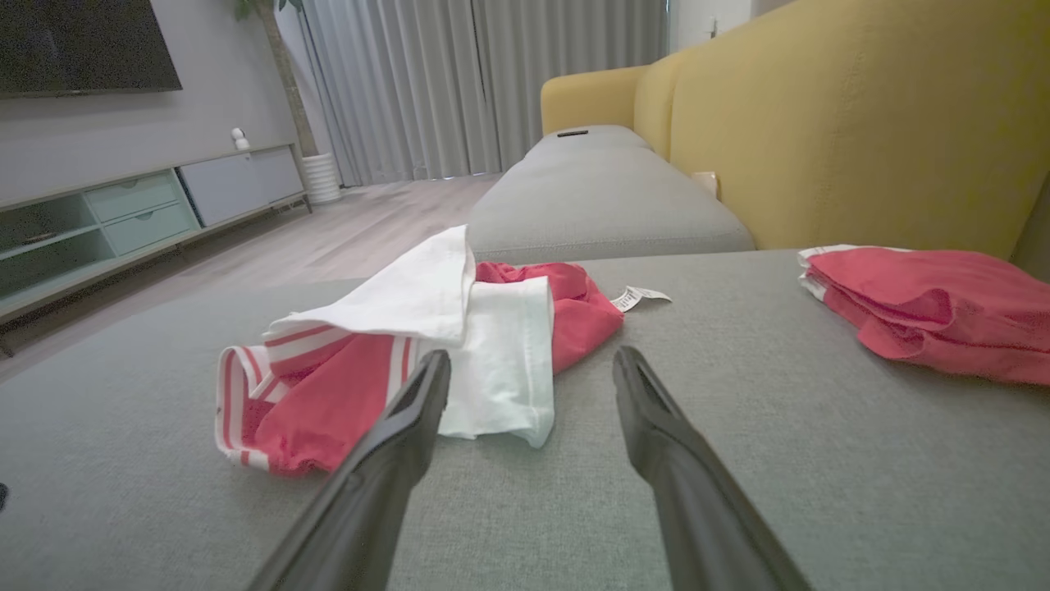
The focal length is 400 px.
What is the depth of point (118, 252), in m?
1.70
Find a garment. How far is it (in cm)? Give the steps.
Location: (522, 318)
Opposite edges: (219, 368), (621, 323)
Size in pixels = √((621 − 219)² + (368 − 323)²) = 405 px
True size ≈ 26.5 cm
Distance = focal length × true size / size in pixels = 400 × 26.5 / 405 = 26.2 cm
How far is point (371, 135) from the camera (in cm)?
373.4
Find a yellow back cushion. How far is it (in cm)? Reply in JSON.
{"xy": [654, 136], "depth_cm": 169.8}
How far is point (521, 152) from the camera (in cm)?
367.3
